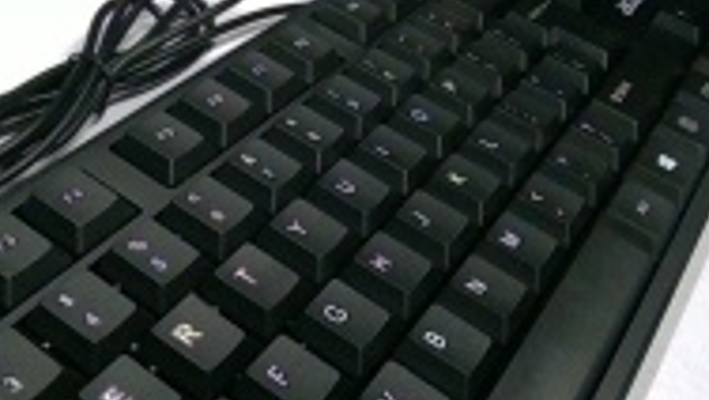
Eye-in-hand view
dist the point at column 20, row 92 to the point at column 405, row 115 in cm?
10.0
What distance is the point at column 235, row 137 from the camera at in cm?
19.8
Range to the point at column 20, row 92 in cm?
20.5
